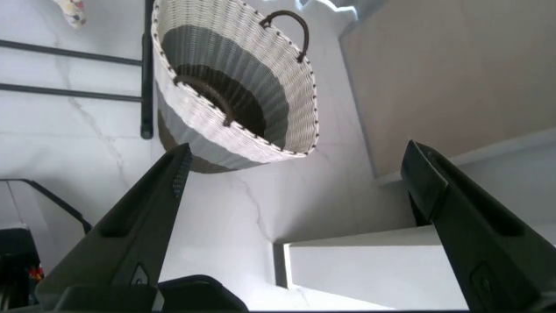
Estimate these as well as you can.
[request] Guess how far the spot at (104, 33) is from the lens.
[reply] I'd estimate 1.006 metres.
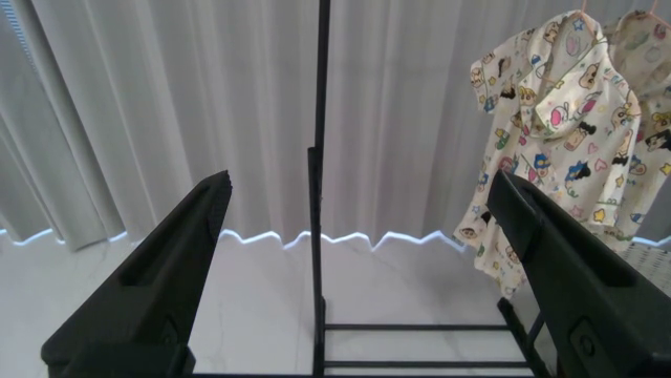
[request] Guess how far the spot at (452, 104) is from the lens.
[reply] I'd estimate 1.356 metres.
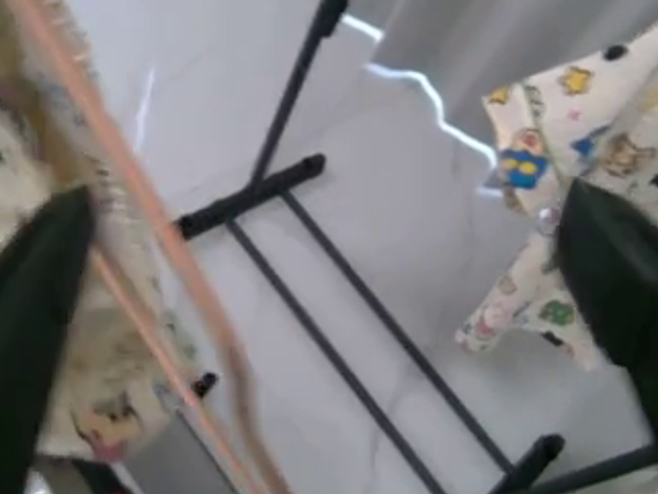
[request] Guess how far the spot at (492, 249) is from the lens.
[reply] I'd estimate 1.520 metres.
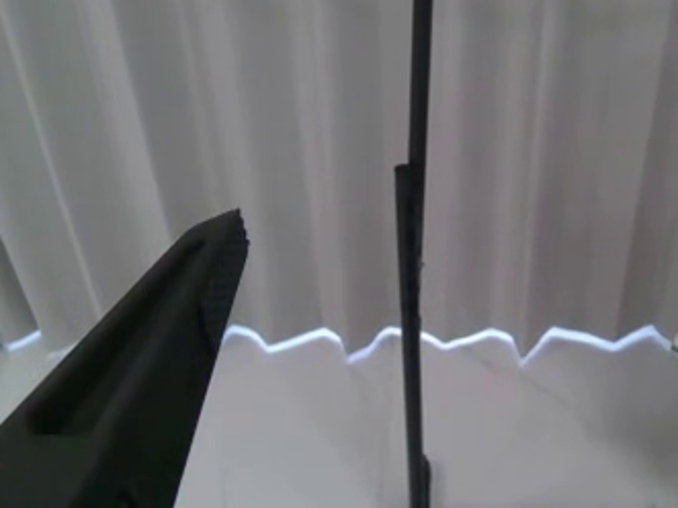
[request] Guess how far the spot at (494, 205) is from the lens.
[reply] I'd estimate 1.463 metres.
